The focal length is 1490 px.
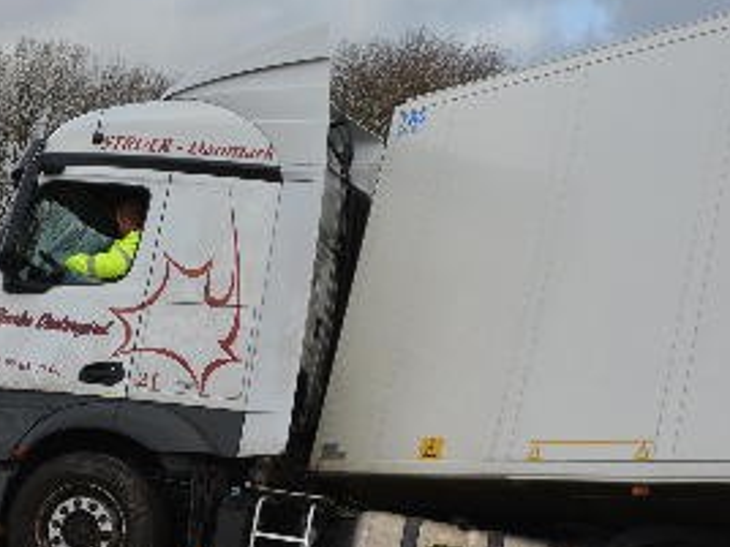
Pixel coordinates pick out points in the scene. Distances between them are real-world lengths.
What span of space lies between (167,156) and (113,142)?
36cm

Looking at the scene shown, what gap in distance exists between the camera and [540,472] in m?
7.13

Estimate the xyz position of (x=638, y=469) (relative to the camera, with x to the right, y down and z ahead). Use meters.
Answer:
(1.23, 0.89, 6.85)

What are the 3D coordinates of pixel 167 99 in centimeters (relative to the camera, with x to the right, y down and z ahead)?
(-116, -102, 874)

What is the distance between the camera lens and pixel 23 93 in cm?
4442

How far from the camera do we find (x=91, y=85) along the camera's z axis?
44.1m

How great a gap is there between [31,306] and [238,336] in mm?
1235

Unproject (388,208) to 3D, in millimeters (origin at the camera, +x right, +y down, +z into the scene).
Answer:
(121, -360, 8346)

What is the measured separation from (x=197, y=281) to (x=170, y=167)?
679mm

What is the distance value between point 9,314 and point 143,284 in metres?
0.83

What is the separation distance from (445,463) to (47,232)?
266 cm

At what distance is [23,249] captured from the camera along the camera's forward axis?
27.6 ft

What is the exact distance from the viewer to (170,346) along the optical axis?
8.17 meters

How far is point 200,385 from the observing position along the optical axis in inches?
320

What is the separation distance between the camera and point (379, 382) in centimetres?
802

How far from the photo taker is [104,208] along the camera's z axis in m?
8.40

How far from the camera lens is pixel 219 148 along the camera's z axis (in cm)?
831

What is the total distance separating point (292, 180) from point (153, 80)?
3554 cm
